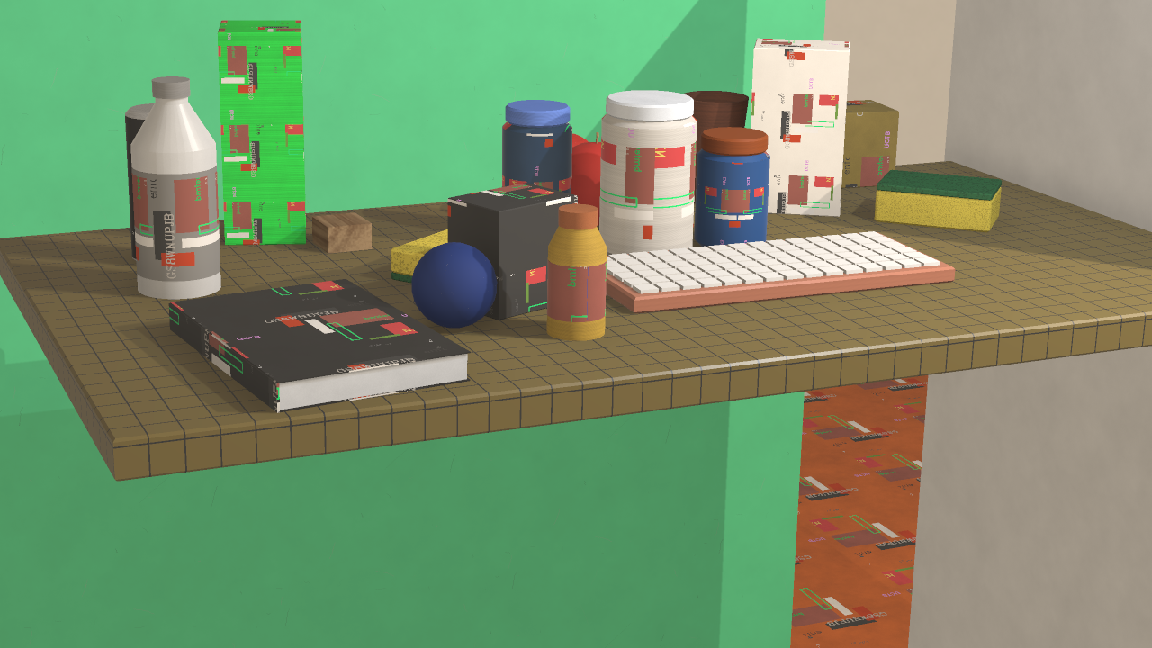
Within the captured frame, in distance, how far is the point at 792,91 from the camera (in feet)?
6.139

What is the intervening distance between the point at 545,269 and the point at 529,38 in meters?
0.749

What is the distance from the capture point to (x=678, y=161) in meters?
1.699

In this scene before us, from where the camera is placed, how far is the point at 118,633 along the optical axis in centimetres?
226.2

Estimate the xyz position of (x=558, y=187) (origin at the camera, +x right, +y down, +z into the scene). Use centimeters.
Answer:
(-1.6, -12.3, 176.5)

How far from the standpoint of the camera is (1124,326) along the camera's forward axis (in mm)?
1596

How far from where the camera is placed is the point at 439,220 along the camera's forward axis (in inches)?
73.23

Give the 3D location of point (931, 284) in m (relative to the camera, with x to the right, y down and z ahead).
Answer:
(0.305, -0.034, 1.672)

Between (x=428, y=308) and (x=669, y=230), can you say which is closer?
(x=428, y=308)

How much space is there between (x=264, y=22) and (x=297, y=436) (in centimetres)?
56.7

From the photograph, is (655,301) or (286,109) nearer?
(655,301)

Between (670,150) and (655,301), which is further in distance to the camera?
(670,150)

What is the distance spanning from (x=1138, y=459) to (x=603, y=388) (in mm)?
738

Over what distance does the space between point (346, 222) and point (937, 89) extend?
11.883 feet

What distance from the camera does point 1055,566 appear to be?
206.0cm

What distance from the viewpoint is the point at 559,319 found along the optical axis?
1.500 metres

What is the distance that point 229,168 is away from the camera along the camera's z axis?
5.692 feet
